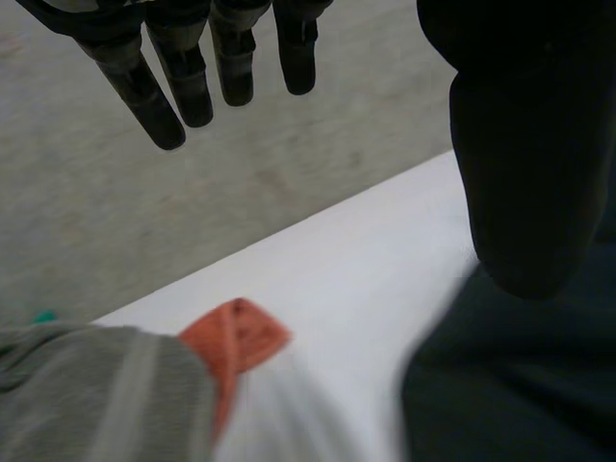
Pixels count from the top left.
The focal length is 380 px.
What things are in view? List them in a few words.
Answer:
Black robot fingers, grey cloth, red cloth, white cloth, dark cloth, white surface, grey floor
What's the camera's distance to the surface at (111, 239)?
Answer:
The surface at (111, 239) sits about 61.1cm away.
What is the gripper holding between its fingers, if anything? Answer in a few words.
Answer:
Nothing that can be seen
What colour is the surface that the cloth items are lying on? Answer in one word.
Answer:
White
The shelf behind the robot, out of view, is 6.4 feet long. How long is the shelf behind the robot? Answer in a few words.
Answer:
6.4 feet
Please report the distance between the lens and the surface at (142, 292).
Answer:
Depth: 65.6cm.
What's the depth of the spot located at (95, 395) in this frame?
Answer:
Estimated at 33.8cm.
